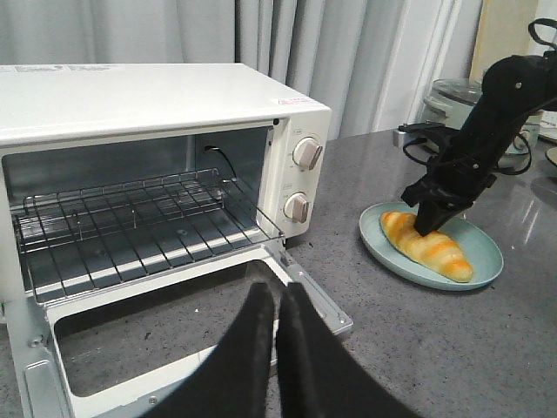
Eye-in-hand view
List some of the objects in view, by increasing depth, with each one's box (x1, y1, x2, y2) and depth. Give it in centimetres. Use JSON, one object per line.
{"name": "white toaster oven", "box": [0, 64, 352, 418], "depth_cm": 32.7}
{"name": "light blue plate", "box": [359, 202, 503, 291], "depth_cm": 63.5}

